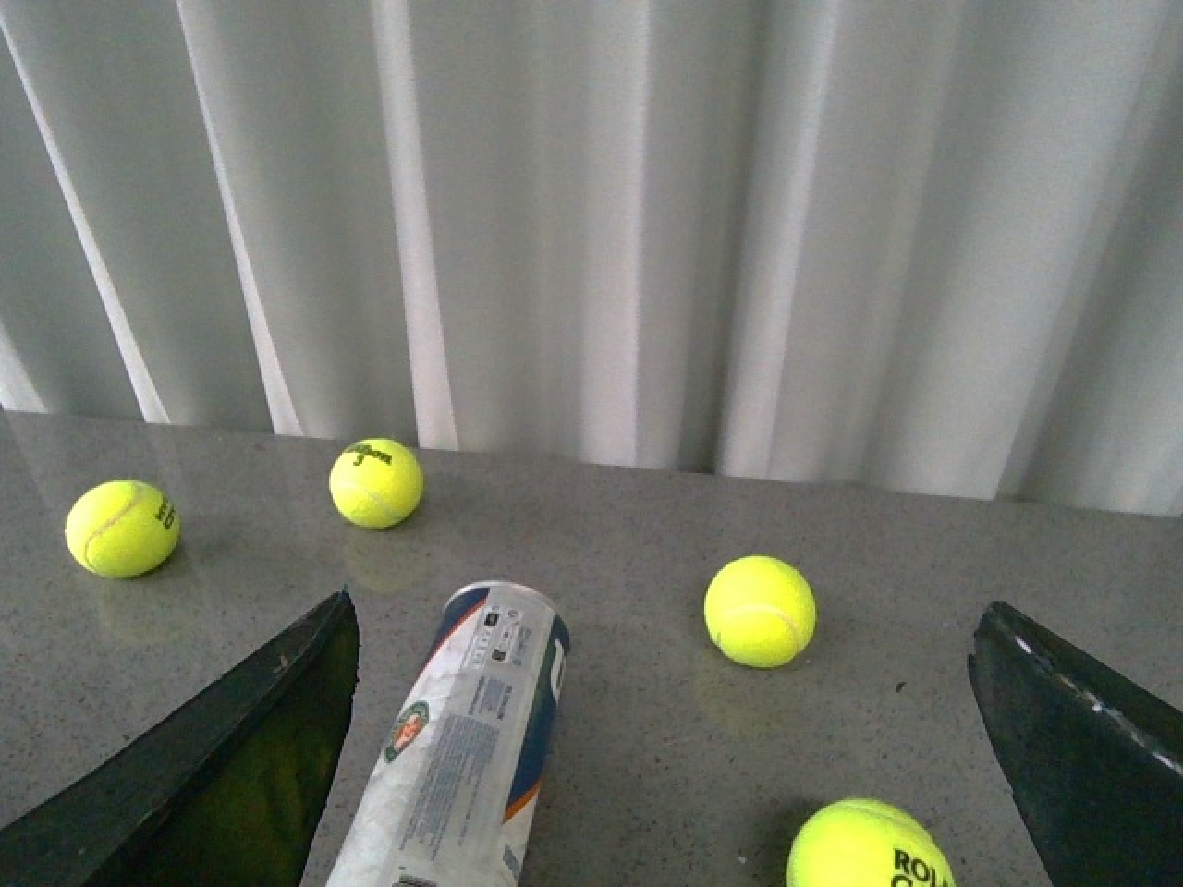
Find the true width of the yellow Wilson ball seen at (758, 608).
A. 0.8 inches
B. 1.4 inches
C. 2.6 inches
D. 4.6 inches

C

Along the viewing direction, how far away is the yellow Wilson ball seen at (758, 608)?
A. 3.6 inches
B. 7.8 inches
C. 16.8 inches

C

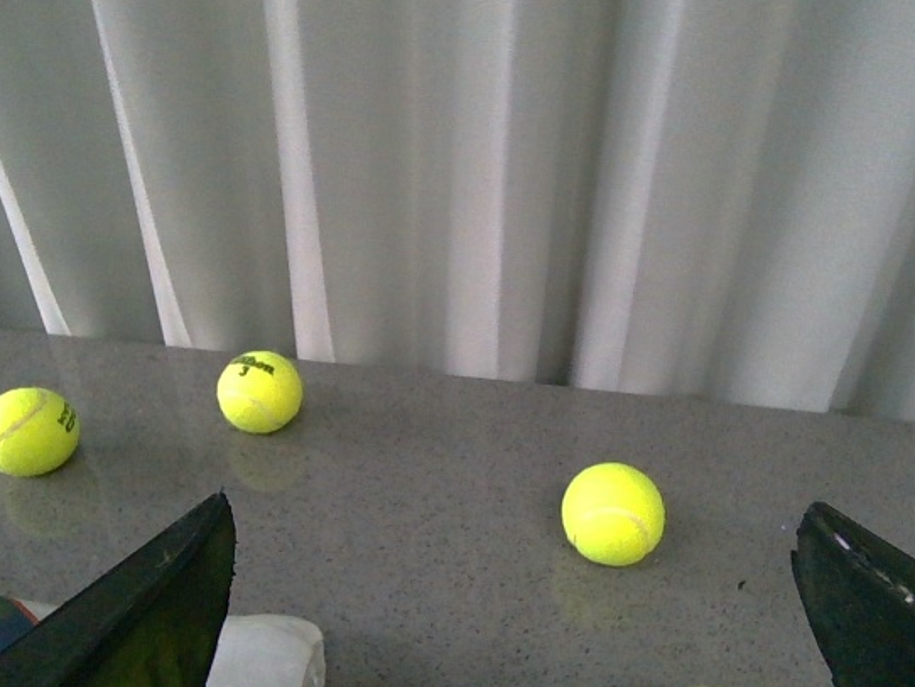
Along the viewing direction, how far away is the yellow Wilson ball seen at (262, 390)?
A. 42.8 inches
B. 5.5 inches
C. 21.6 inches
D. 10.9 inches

C

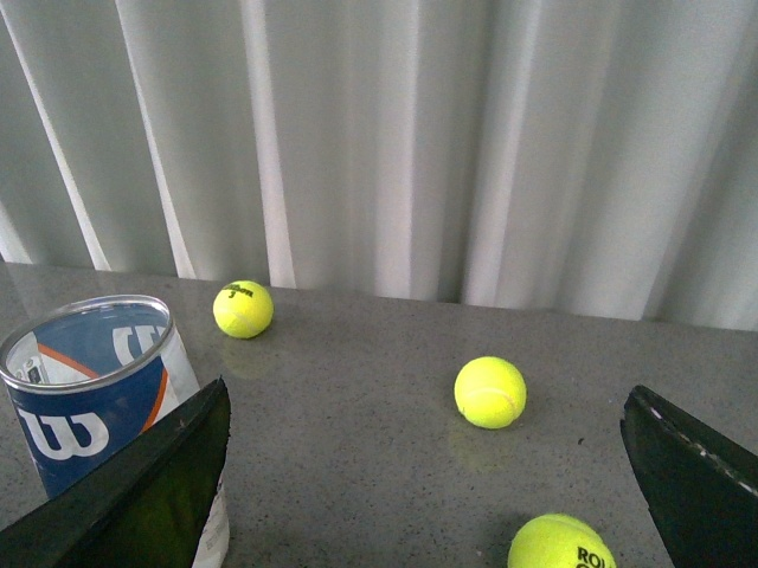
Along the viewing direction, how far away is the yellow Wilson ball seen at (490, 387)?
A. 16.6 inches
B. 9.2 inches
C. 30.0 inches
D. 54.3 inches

A

